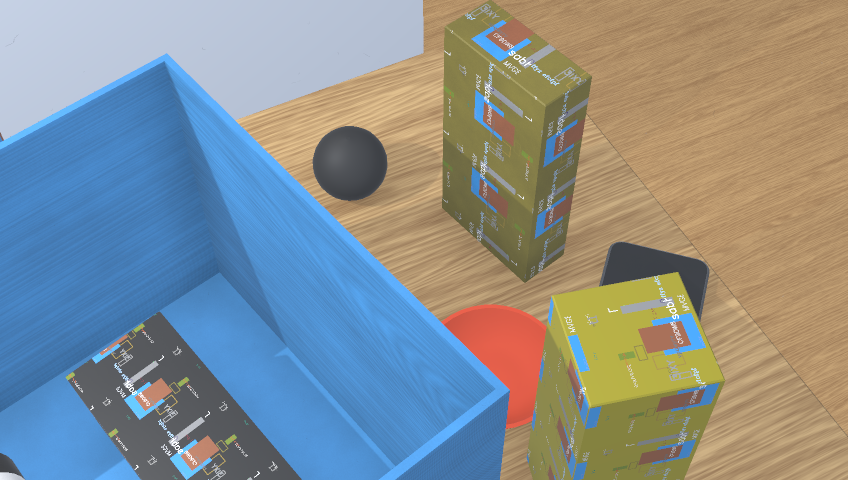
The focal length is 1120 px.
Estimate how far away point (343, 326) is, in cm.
66.6
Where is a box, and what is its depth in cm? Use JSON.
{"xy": [510, 137], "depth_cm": 73.4}
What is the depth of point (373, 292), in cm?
59.2
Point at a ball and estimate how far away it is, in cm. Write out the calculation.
Pixel: (350, 163)
Edges: (350, 126), (350, 200)
Apparent span = 200 - 126 = 74 px
Physical span ≈ 5.6 cm
Depth = focal length · physical span / apparent span = 1120 · 5.6 / 74 = 84.8 cm
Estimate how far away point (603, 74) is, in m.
2.090
